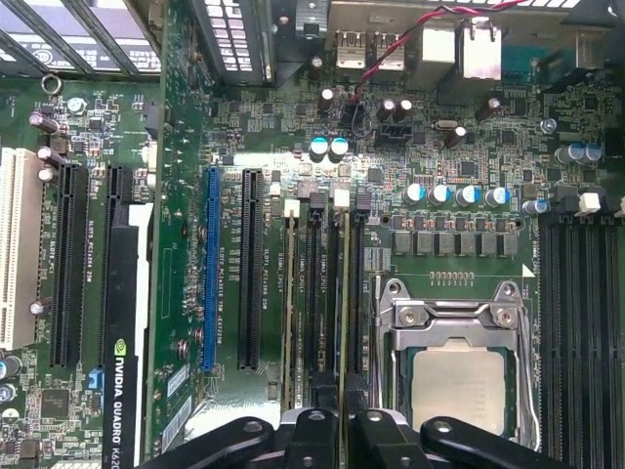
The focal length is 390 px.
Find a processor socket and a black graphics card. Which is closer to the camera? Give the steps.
Processor socket: pixel (459, 386), depth ~ 17.5 cm
Black graphics card: pixel (128, 333), depth ~ 10.9 cm
Compare the depths: 10.9 < 17.5
Closer to the camera: black graphics card
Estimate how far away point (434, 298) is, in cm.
18.4
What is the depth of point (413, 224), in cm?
18.5
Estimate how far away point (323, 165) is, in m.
0.185
